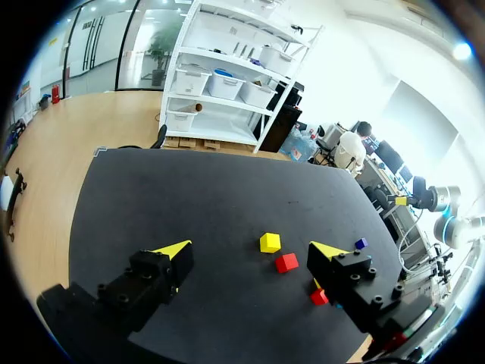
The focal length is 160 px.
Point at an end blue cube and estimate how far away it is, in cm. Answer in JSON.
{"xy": [361, 244], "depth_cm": 40.7}
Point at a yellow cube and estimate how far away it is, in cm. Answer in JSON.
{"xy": [270, 244], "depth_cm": 28.7}
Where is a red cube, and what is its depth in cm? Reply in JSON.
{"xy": [286, 262], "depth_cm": 27.2}
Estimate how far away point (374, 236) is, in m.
0.51
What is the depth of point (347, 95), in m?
2.12
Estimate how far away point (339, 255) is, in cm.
6.9
